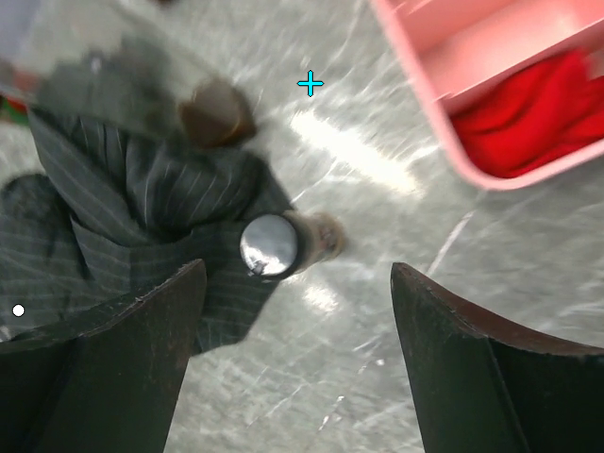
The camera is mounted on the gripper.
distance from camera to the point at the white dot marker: 269 mm
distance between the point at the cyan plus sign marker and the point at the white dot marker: 284 mm
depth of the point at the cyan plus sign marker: 314 mm
